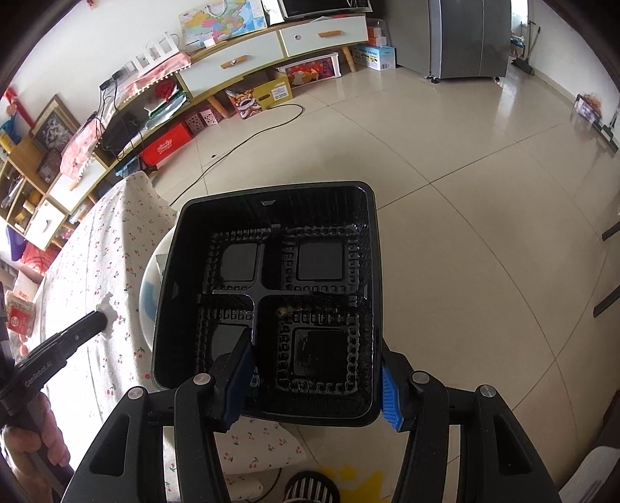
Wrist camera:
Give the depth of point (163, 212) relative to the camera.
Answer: Its depth is about 49.1 cm.
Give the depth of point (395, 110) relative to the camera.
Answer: Its depth is about 75.8 cm.
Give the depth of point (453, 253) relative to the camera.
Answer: Its depth is about 49.3 cm.
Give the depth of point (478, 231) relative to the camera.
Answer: Its depth is about 49.9 cm.
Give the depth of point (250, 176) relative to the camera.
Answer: Its depth is about 73.0 cm.
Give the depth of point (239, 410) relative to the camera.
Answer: Its depth is about 7.4 cm.
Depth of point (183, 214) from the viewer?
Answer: Depth: 12.8 cm.
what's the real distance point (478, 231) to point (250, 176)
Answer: About 70.5 cm, straight-line.
